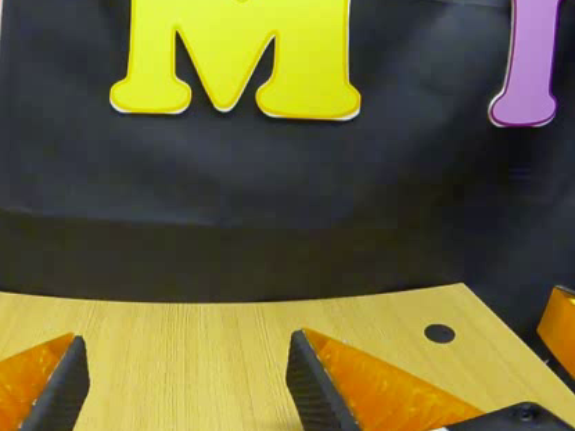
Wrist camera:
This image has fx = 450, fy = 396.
With pixel [108, 117] as zero, what's the depth of pixel [510, 284] in centimetres?
Answer: 26.6 centimeters
In this image, is pixel [57, 71] over 95 centimeters away from the camera? (yes/no)
Answer: no
i need the depth for pixel [477, 60]
Measure in centimetres.
Answer: 51.3 centimeters
How far is pixel [57, 53] from me, looking through this camera in centimetres?
Answer: 42.0 centimeters
Quick one: depth of pixel [115, 89] in centimetres?
Answer: 45.1 centimeters
